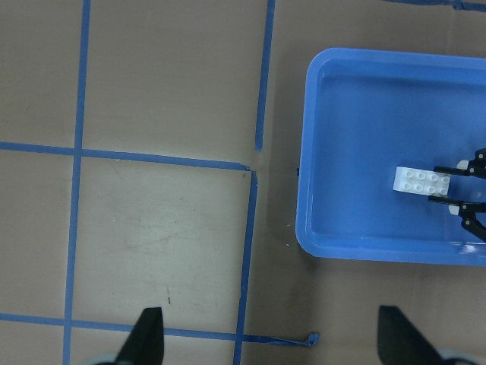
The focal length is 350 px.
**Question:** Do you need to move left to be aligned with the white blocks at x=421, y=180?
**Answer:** no

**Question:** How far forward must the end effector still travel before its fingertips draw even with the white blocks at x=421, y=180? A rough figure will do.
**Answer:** 12 inches

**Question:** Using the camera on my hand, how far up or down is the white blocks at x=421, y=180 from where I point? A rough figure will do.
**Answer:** up: 1 inch

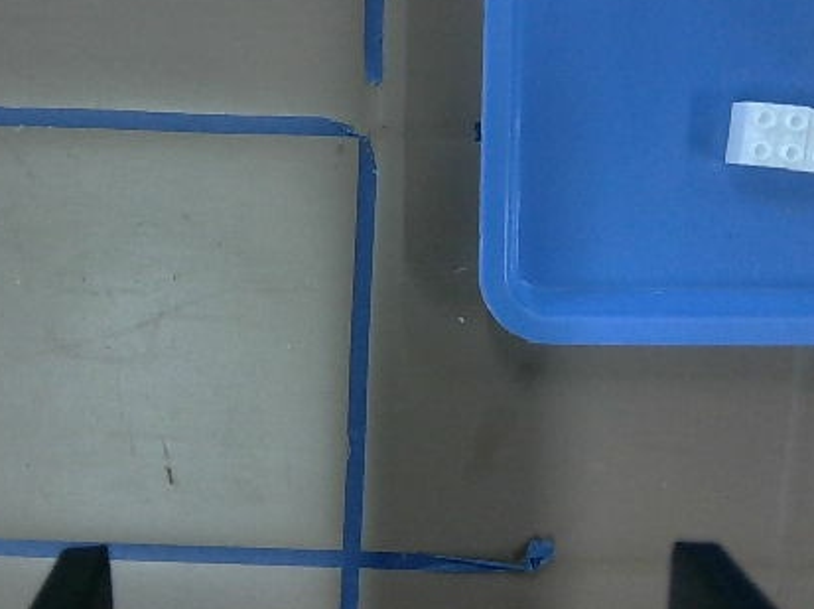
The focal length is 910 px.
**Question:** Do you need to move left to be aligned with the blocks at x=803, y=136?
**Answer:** no

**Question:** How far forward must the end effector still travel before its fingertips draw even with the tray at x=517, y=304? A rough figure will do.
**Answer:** 12 inches

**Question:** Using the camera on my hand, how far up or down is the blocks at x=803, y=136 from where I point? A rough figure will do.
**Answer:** up: 3 inches

